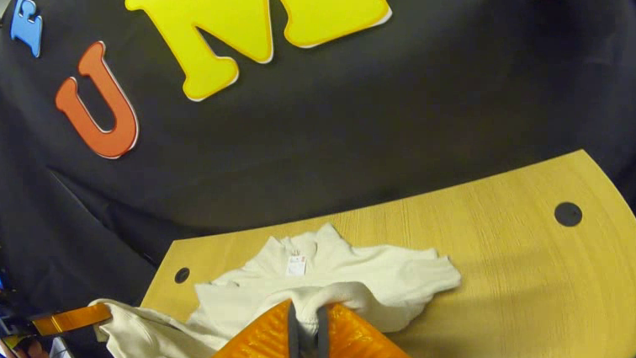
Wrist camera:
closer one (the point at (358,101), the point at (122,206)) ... The point at (358,101)
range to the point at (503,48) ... 11.3 inches
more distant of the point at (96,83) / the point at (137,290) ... The point at (137,290)
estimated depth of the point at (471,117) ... 15.0 inches
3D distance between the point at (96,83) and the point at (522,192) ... 36.9 inches
